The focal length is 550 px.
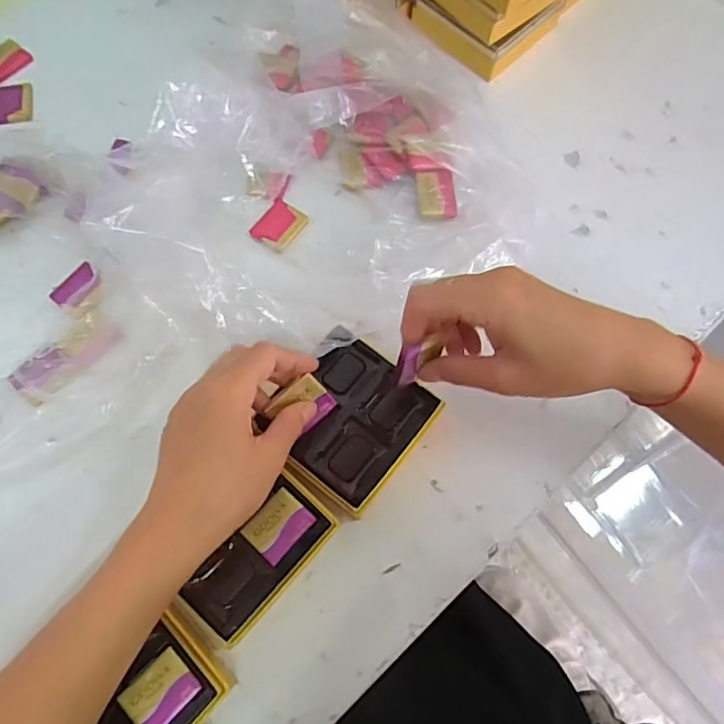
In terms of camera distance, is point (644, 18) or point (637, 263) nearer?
point (637, 263)

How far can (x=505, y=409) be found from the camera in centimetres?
39.6

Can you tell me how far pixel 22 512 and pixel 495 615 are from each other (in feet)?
1.334

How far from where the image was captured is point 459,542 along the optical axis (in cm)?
36.6

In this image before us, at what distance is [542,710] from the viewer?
432mm

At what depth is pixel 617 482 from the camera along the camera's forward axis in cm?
78.9

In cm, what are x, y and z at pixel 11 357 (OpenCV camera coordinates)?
(-26.3, -0.3, 41.1)

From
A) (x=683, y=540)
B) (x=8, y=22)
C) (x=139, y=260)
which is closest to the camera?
(x=139, y=260)

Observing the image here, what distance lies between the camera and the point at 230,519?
0.923 ft

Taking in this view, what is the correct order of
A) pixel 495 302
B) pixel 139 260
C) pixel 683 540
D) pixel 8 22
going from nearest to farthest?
1. pixel 495 302
2. pixel 139 260
3. pixel 8 22
4. pixel 683 540

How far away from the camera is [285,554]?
0.342 meters

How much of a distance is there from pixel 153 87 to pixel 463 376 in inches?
15.76

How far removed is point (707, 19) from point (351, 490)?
58.4cm

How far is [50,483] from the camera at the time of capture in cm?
38.2

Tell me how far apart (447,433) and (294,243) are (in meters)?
0.194

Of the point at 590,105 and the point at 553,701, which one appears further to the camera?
the point at 590,105

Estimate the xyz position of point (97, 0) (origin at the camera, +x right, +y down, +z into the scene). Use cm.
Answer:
(-25.7, -35.1, 53.0)

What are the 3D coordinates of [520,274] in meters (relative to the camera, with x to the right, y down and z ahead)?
(0.089, -0.049, 0.307)

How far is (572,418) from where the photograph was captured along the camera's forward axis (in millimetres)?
390

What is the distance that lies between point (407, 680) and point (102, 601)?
279 millimetres

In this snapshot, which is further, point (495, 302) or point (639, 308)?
point (639, 308)

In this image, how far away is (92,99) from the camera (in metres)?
0.488

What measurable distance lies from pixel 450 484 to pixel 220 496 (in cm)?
16.8
